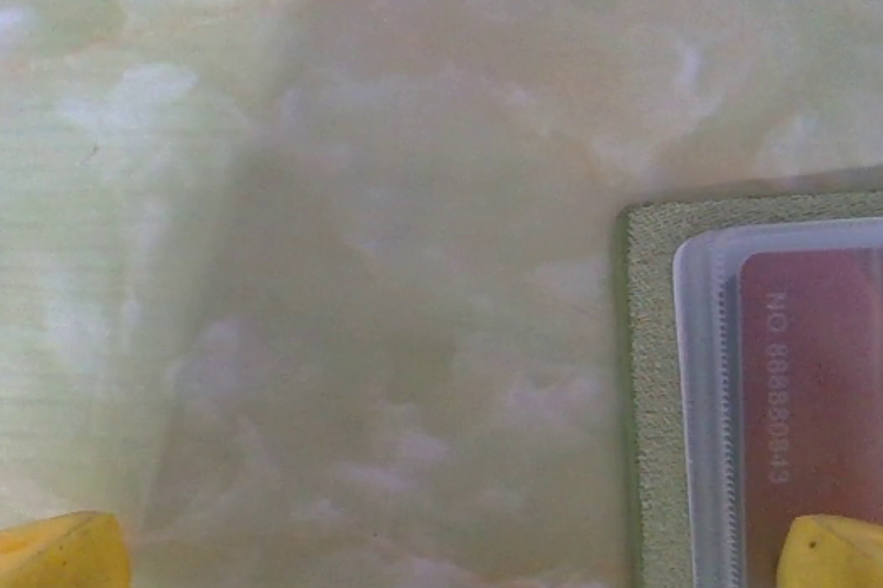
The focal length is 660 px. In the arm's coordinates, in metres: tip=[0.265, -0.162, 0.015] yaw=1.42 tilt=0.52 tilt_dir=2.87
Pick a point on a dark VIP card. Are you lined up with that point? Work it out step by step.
Dark VIP card: pixel (861, 339)
Where the gripper would land: (450, 500)
Gap right in the picture ~ 0.060 m
Gap up in the picture ~ 0.025 m
Picture right, in the arm's axes = (cos(yaw), sin(yaw)) = (cos(1.42), sin(1.42)) = (0.150, 0.989)
Picture up, in the arm's axes = (-sin(yaw), cos(yaw)) = (-0.989, 0.150)
Move = gap right * picture right + gap up * picture up = 0.060 * (0.150, 0.989) + 0.025 * (-0.989, 0.150) = (-0.016, 0.063) m
Target = tip + move = (0.265, -0.162) + (-0.016, 0.063) = (0.249, -0.099) m
Length of the move = sqrt((-0.016)**2 + 0.063**2) = 0.065 m
Lined up (within 0.02 m)? 0.065 >= 0.02, so no
